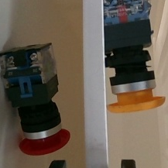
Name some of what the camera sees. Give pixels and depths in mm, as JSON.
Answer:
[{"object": "white tray wall", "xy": [101, 69], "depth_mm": 165}, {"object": "red-capped button", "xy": [37, 99], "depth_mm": 208}]

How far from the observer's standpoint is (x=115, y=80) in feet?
0.614

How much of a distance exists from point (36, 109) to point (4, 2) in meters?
0.076

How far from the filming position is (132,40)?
0.180 meters

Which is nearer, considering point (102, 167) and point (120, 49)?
point (102, 167)

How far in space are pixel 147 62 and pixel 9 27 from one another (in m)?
0.098

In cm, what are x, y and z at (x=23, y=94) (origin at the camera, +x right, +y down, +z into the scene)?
(-4.0, 0.6, 20.8)

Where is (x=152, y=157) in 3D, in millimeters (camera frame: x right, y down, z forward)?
(96, 103, 423)

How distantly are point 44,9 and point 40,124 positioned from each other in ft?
0.369

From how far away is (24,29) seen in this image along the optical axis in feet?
0.782

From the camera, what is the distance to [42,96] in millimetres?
208

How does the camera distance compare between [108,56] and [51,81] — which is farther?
[51,81]

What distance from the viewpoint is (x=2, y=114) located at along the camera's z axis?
0.652 ft

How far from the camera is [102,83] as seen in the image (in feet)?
0.537

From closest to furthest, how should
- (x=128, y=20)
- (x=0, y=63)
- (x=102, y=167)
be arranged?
(x=102, y=167), (x=128, y=20), (x=0, y=63)

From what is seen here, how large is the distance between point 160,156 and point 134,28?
28.2 centimetres

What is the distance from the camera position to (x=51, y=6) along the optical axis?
0.287m

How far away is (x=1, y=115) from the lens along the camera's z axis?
0.199 metres
